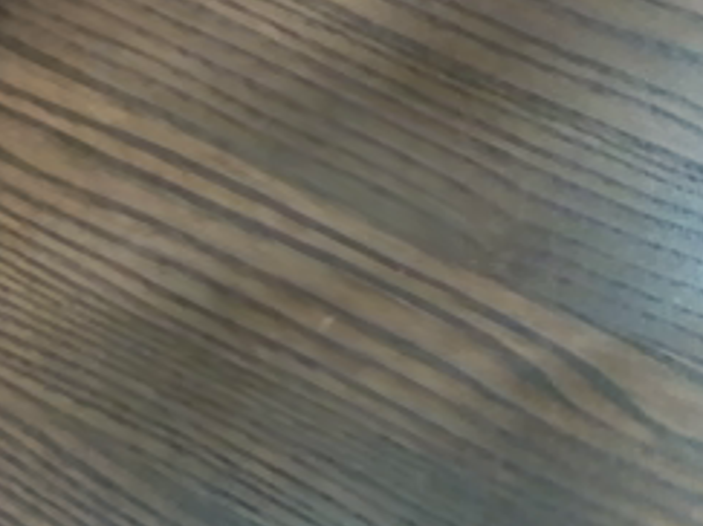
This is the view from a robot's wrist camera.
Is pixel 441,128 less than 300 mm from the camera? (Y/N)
Y.
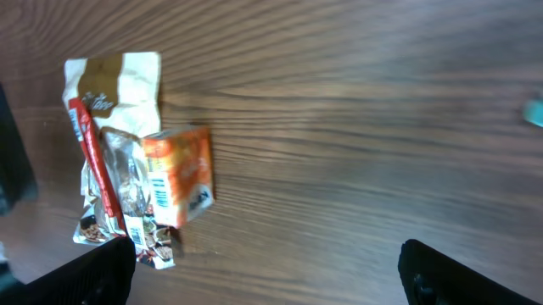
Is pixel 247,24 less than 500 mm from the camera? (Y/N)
Y.
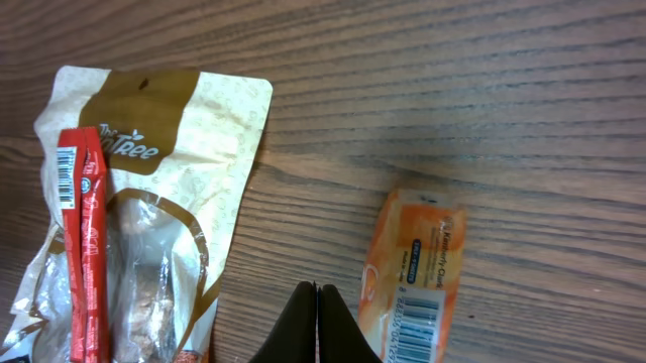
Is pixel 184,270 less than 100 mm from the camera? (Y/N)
N.
